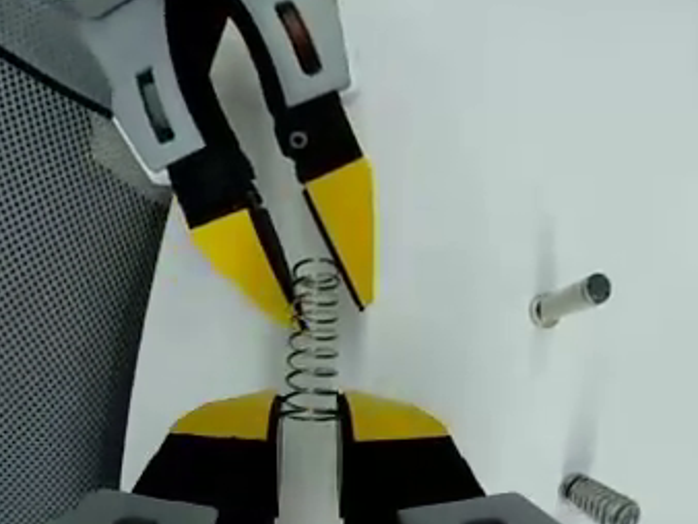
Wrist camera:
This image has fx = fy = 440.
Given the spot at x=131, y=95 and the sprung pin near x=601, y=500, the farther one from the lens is the sprung pin near x=601, y=500.
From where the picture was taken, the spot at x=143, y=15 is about 3.8 in away.
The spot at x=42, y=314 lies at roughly 7.2 in from the camera.
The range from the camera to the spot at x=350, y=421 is 3.9 in.
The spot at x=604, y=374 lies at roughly 7.3 in from the camera.
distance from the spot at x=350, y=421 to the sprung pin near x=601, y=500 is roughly 5.2 in
